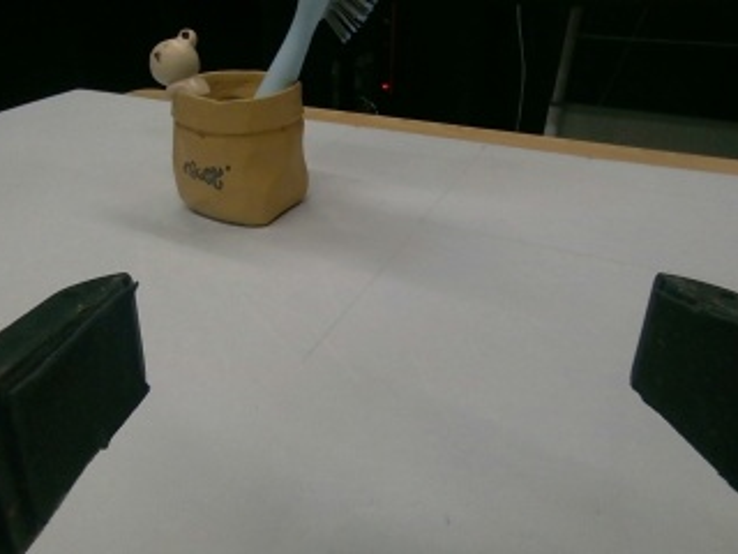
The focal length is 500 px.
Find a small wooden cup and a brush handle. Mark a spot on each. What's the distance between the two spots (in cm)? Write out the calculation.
Small wooden cup: pixel (238, 155), depth ≈ 28.0 cm
Brush handle: pixel (289, 58), depth ≈ 28.5 cm
Offset in the image plane ≈ 6.3 cm
Depth offset = 28.5 - 28.0 = 0.5 cm
Total distance = sqrt(offset in the image plane^2 + depth offset^2) = sqrt(6.3^2 + 0.5^2) = 6.3 cm
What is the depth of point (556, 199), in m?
0.326
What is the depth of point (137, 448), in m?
0.175
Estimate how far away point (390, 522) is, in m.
0.150
